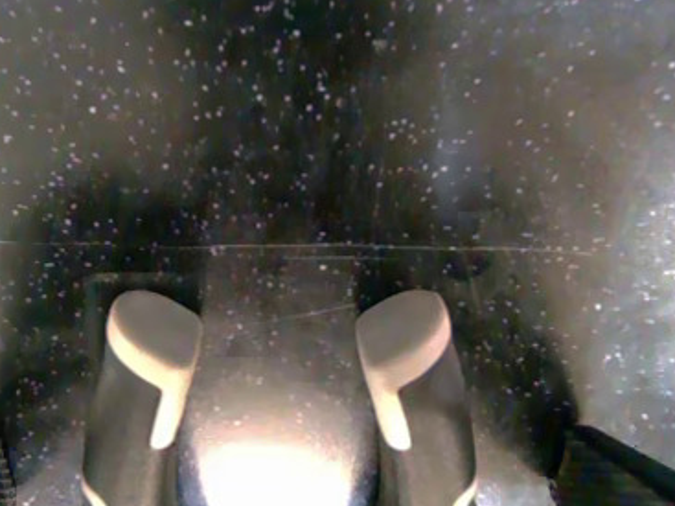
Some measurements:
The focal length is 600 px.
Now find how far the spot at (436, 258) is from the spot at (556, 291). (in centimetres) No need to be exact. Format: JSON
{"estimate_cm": 2}
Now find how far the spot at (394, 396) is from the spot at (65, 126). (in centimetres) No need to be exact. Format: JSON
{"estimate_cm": 6}
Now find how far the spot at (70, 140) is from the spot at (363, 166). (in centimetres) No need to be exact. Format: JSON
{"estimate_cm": 4}
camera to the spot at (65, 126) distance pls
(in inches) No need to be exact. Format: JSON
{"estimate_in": 3}
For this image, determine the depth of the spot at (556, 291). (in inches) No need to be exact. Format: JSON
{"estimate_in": 4}
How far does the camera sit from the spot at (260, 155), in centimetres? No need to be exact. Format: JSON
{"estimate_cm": 8}
